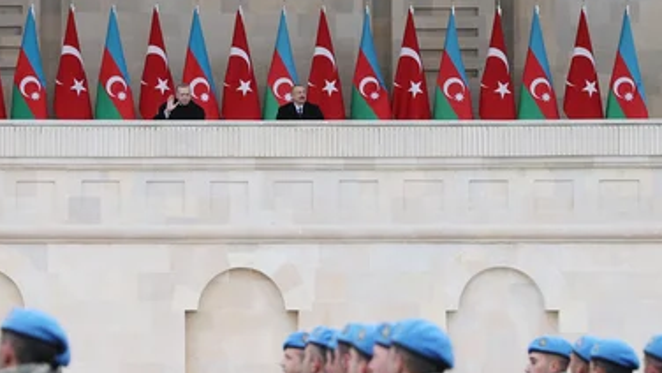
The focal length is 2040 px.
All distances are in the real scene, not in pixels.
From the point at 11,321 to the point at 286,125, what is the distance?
17122mm

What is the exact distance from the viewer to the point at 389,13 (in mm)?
33130

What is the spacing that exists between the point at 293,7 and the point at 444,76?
4014mm

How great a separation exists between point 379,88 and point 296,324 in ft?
18.5

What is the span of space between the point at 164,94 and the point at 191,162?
5.01m

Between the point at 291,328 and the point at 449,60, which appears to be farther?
the point at 449,60

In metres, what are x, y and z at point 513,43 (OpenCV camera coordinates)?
(2.94, -2.32, 33.45)

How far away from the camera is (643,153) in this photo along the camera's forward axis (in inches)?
1010

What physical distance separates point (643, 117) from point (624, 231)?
554 cm

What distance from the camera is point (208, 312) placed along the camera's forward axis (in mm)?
25162

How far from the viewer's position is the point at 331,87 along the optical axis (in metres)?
30.8

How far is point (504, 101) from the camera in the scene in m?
30.4

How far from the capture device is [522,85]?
32.0m

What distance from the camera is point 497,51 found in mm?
30664

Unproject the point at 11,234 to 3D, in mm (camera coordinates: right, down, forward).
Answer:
(-3929, 591, 24982)

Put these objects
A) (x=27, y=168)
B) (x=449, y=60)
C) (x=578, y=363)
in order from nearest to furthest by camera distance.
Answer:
(x=578, y=363) < (x=27, y=168) < (x=449, y=60)

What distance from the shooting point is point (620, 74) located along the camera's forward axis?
100 feet

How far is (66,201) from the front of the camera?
2508 cm

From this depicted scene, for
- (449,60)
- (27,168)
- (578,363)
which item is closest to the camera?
(578,363)

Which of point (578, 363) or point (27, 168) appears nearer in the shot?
point (578, 363)

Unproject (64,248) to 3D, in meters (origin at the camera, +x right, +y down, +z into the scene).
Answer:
(-3.28, 0.77, 25.01)

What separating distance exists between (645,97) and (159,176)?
37.8 feet
